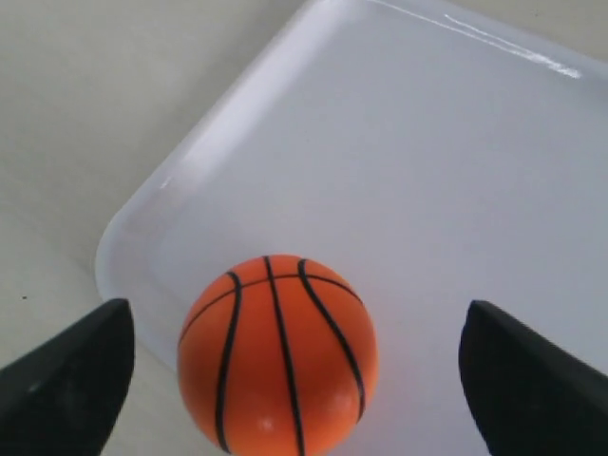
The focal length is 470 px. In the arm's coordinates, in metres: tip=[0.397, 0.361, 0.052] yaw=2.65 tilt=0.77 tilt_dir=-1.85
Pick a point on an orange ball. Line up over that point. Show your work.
Orange ball: pixel (277, 354)
Going straight down, the gripper lands at: (300, 333)
Gap right in the picture ≈ -0.005 m
Gap up in the picture ≈ -0.006 m
Picture right, in the arm's axes = (cos(yaw), sin(yaw)) = (cos(2.65), sin(2.65)) = (-0.882, 0.472)
Picture up, in the arm's axes = (-sin(yaw), cos(yaw)) = (-0.472, -0.882)
Move = gap right × picture right + gap up × picture up = -0.005 × (-0.882, 0.472) + (-0.006) × (-0.472, -0.882) = (0.007, 0.003) m
New position = tip + move = (0.397, 0.361) + (0.007, 0.003) = (0.404, 0.364) m
Length of the move = √(0.007² + 0.003²) = 0.008 m
Lined up to begin with (within 0.02 m)? 0.008 < 0.02, so yes
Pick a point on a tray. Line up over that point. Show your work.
Tray: pixel (456, 153)
Going straight down, the gripper lands at: (300, 333)
Gap right in the picture ≈ 0.053 m
Gap up in the picture ≈ 0.076 m
Picture right, in the arm's axes = (cos(yaw), sin(yaw)) = (cos(2.65), sin(2.65)) = (-0.882, 0.472)
Picture up, in the arm's axes = (-sin(yaw), cos(yaw)) = (-0.472, -0.882)
Move = gap right × picture right + gap up × picture up = 0.053 × (-0.882, 0.472) + 0.076 × (-0.472, -0.882) = (-0.083, -0.042) m
New position = tip + move = (0.397, 0.361) + (-0.083, -0.042) = (0.314, 0.319) m
Length of the move = √((-0.083)² + (-0.042)²) = 0.093 m
Lined up to begin with (within 0.02 m)? 0.093 ≥ 0.02, so no
